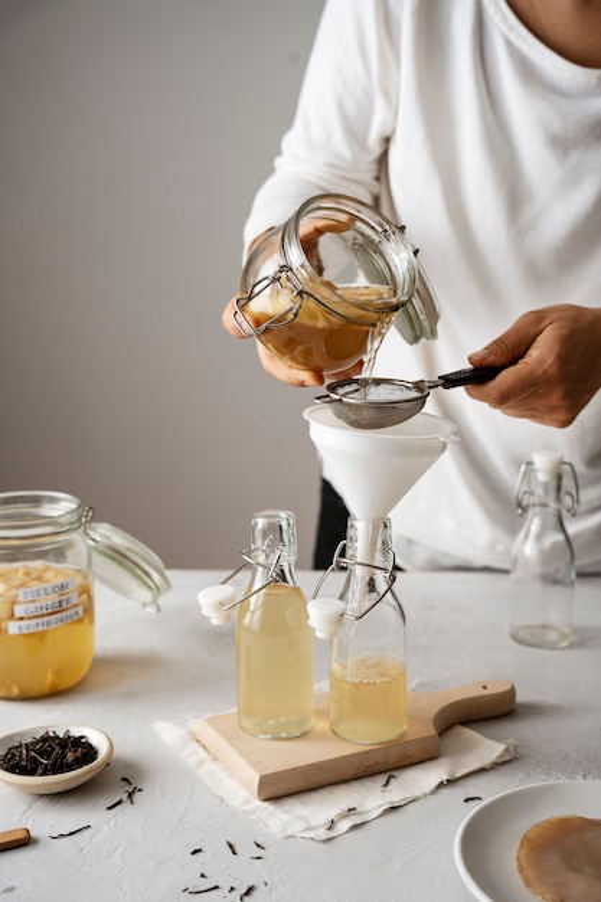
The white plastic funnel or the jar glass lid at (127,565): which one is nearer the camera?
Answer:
the white plastic funnel
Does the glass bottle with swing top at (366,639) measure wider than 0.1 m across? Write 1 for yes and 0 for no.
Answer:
0
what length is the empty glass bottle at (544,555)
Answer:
0.19 m
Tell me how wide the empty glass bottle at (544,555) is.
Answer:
0.06 m
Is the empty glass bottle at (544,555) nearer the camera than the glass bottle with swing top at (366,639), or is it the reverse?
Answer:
the glass bottle with swing top
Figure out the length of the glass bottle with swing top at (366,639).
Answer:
0.18 m
